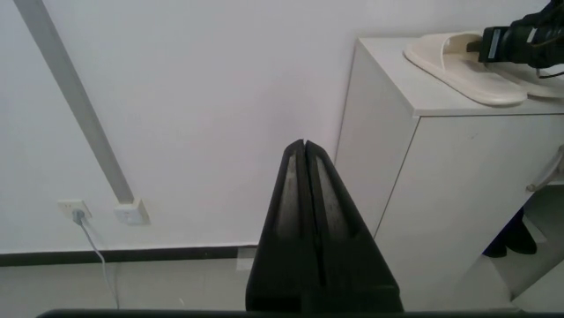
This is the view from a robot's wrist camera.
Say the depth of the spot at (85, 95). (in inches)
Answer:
It's 22 in away.
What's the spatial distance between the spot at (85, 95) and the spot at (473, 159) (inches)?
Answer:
I'd say 26 in.
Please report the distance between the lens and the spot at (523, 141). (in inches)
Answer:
Depth: 14 in.
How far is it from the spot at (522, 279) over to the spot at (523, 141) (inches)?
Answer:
That's roughly 22 in.
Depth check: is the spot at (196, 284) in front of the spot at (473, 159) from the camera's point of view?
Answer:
No.
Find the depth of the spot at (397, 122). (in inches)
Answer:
I'd say 14 in.
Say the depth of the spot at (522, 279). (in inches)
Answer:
28 in.
